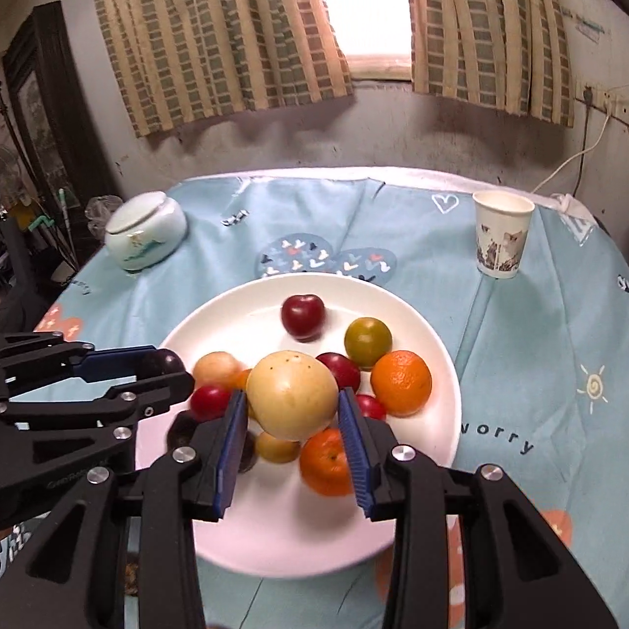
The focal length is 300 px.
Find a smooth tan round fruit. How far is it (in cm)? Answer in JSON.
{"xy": [292, 391], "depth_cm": 11.4}
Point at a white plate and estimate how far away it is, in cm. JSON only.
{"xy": [278, 531], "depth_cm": 16.9}
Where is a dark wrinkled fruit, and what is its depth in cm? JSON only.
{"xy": [158, 362], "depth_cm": 16.6}
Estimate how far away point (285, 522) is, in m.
0.173
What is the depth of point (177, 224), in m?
0.418
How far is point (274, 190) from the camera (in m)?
0.486
